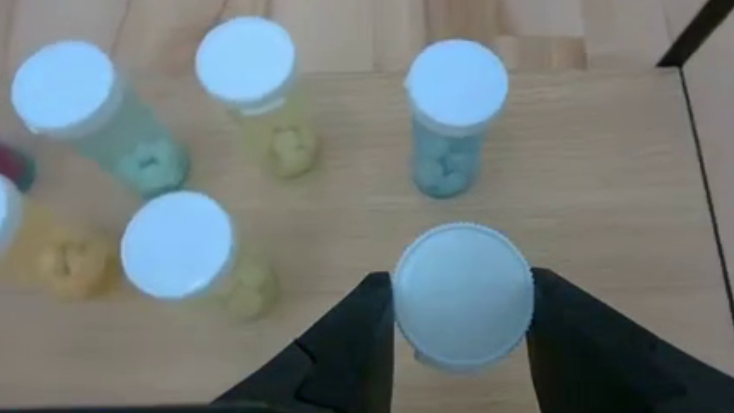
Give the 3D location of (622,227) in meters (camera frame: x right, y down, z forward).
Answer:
(0.091, 0.008, 0.192)

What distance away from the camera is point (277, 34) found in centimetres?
15.1

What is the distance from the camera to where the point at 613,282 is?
0.19 metres

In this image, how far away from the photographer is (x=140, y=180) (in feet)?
0.64

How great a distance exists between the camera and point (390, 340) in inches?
3.49

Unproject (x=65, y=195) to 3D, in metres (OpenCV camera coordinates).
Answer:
(-0.109, -0.004, 0.208)

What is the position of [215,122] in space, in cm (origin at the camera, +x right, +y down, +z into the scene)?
(-5.7, -3.2, 21.4)

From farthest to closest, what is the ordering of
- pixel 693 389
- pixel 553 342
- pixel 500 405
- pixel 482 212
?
pixel 482 212 → pixel 500 405 → pixel 553 342 → pixel 693 389

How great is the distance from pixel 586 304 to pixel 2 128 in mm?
223

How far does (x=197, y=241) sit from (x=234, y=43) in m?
0.06

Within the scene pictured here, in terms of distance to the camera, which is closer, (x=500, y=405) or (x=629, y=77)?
(x=500, y=405)

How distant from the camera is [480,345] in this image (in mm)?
97

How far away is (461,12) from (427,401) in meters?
0.19

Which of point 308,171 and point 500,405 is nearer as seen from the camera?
point 500,405

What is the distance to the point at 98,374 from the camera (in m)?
0.19

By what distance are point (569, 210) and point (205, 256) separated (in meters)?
0.13

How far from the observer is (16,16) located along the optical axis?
29.0cm

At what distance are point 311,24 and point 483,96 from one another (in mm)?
163

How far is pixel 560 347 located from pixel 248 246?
136 mm

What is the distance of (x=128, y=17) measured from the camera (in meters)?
0.29

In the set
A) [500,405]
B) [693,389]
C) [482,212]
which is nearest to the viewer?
[693,389]

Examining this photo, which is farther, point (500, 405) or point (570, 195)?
point (570, 195)

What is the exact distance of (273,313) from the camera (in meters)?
0.19
